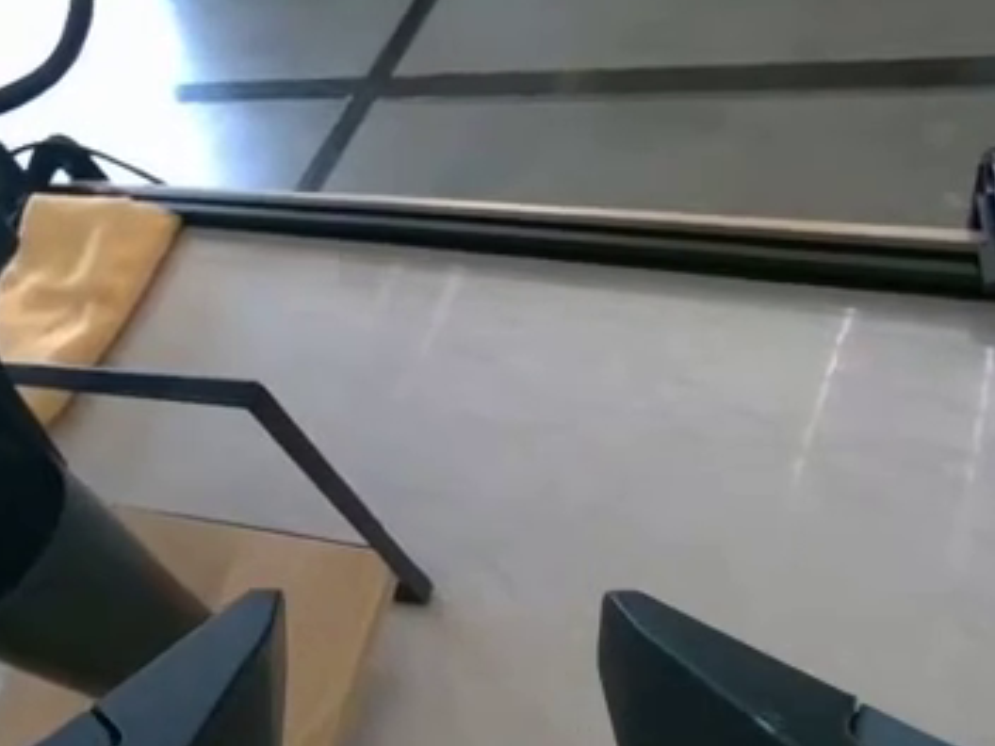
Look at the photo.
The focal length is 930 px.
Does the TCP fall short of the black cup after 0.31 m along its heading? Write 1 for yes and 0 for no.
0

My fingers vs the black cup: how far apart, left to right? Roughly is fine. Reply in plain English.
0.13 m left, approximately.

